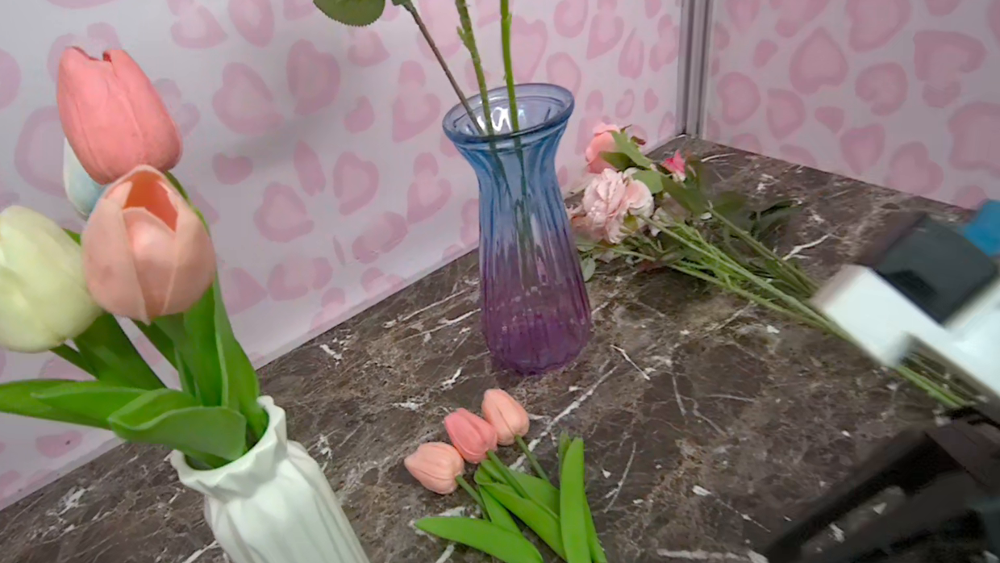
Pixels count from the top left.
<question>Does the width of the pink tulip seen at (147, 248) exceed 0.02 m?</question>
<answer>yes</answer>
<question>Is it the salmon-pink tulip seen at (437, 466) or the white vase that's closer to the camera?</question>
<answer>the white vase</answer>
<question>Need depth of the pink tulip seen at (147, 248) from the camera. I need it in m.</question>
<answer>~0.144 m</answer>
